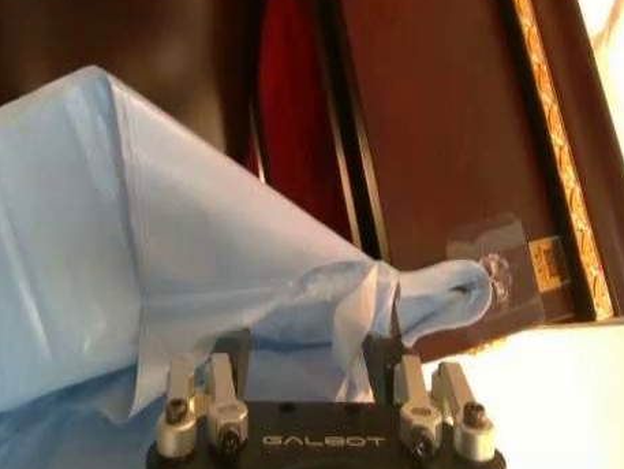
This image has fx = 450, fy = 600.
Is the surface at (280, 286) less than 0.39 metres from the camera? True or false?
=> true
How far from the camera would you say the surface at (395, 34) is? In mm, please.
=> roughly 306 millimetres
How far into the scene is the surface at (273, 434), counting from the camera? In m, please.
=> roughly 0.134 metres
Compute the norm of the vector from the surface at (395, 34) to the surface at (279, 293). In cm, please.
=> roughly 16.6 centimetres
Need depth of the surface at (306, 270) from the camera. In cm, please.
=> roughly 22.8 centimetres
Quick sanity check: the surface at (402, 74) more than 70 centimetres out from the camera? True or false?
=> false
